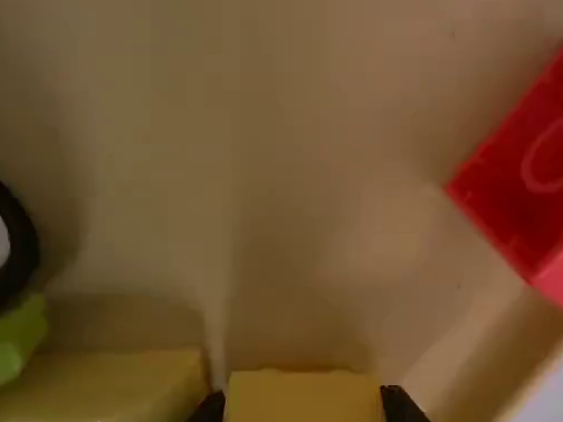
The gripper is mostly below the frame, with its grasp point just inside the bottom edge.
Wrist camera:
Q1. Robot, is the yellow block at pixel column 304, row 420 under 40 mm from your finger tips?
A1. Yes

